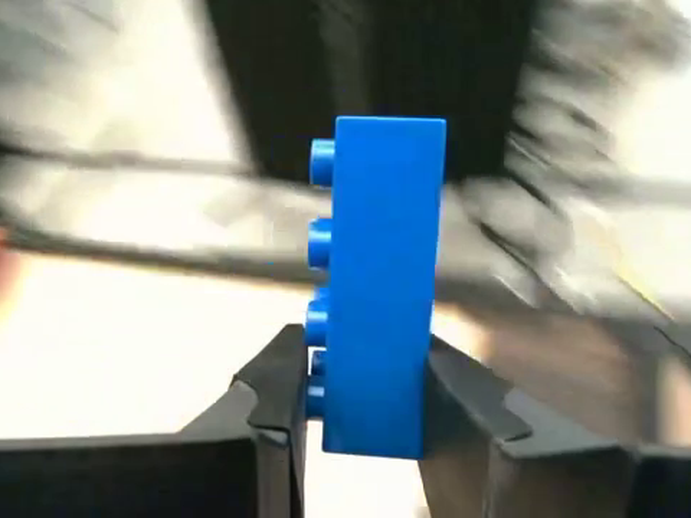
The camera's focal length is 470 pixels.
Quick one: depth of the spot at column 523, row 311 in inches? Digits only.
17.5
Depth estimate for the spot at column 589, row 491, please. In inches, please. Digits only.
1.7
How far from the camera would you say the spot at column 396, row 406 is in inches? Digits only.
3.4
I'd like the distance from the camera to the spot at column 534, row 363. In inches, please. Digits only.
16.4
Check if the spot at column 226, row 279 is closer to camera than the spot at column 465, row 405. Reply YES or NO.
NO
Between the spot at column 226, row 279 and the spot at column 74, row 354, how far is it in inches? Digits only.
7.3
